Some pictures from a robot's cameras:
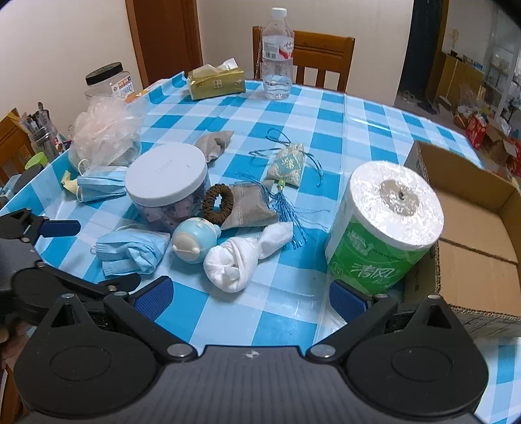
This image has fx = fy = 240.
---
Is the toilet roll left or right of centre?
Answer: right
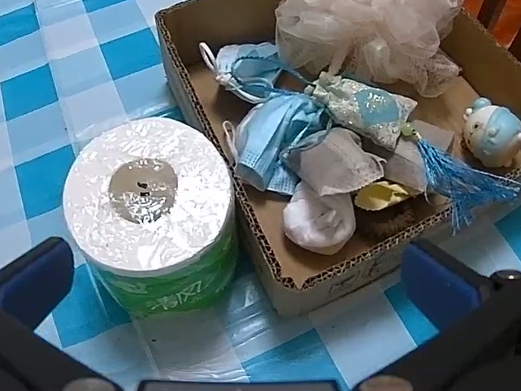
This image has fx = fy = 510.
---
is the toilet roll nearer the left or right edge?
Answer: left
